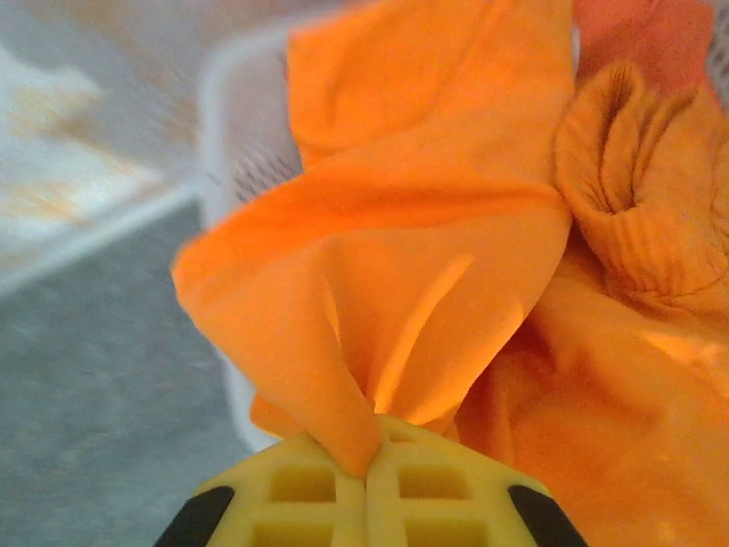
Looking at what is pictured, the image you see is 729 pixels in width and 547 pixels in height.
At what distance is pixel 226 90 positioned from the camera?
0.908 ft

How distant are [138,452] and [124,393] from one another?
0.046 m

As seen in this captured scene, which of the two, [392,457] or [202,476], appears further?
[202,476]

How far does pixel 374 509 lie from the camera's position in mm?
58

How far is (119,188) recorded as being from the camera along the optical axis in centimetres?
38.5

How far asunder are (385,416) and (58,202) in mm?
395

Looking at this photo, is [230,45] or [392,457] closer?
[392,457]

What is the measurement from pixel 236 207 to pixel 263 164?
4.5 cm

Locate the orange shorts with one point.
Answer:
[422,251]

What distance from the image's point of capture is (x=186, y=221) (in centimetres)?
37.6

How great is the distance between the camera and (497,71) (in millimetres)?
253

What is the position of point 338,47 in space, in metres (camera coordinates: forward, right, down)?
(0.269, -0.018, -0.135)

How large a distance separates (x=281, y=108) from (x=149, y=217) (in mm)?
167

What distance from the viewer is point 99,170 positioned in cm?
36.0

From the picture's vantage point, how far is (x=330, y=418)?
7.9 centimetres

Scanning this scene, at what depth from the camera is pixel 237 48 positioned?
28.1cm

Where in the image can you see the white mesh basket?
[228,160]

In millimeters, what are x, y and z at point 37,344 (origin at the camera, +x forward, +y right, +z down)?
(365, -275, 62)

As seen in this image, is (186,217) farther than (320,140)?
Yes
